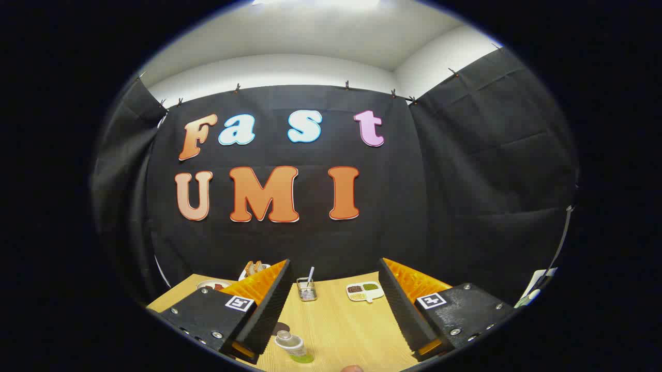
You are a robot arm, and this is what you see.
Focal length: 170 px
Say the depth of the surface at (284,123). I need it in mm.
Roughly 829mm from the viewpoint.

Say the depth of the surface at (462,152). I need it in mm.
Roughly 698mm from the viewpoint.

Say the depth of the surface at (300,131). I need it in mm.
Roughly 840mm from the viewpoint.

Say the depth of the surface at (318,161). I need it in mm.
Roughly 827mm from the viewpoint.

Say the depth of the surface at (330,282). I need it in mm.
Roughly 716mm from the viewpoint.

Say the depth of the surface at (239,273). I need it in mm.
Roughly 685mm from the viewpoint.

